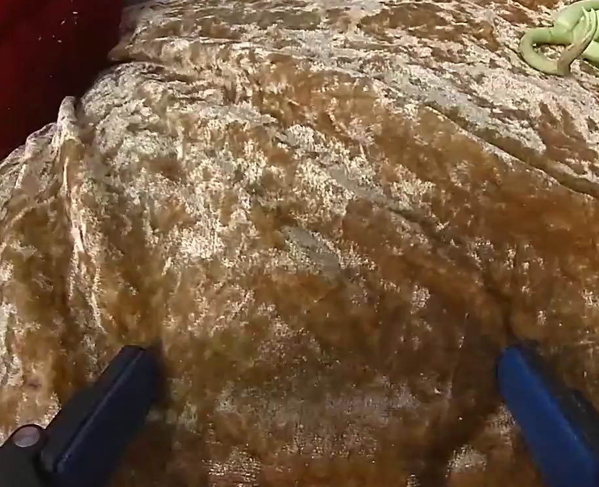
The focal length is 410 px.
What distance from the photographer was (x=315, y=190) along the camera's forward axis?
0.410ft

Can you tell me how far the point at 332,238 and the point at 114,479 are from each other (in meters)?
0.092

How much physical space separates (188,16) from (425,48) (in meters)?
0.134

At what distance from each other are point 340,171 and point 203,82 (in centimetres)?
7.7

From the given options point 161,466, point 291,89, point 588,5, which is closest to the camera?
point 161,466

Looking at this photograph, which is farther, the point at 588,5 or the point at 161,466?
the point at 588,5

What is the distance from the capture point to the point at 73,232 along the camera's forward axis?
0.120 meters

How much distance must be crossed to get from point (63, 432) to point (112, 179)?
9.2 cm

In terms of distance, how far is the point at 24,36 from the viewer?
130mm

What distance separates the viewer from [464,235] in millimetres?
112

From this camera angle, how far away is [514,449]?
3.25 inches

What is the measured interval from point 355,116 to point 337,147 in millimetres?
13

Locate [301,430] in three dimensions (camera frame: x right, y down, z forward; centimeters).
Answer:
(0.0, 4.6, 9.2)

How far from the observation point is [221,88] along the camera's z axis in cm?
15.5

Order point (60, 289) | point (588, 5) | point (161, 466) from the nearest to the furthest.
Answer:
point (161, 466) < point (60, 289) < point (588, 5)

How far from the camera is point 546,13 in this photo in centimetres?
19.7

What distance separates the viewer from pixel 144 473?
88 mm

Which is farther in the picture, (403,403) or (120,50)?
(120,50)

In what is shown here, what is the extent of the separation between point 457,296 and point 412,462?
0.046 m

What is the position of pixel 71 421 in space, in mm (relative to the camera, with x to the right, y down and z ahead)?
(-49, 38, 70)

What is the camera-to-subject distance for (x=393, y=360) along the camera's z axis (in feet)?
0.321

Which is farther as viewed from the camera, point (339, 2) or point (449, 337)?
point (339, 2)

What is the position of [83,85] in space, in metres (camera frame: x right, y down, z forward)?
(-0.112, -0.080, 0.175)
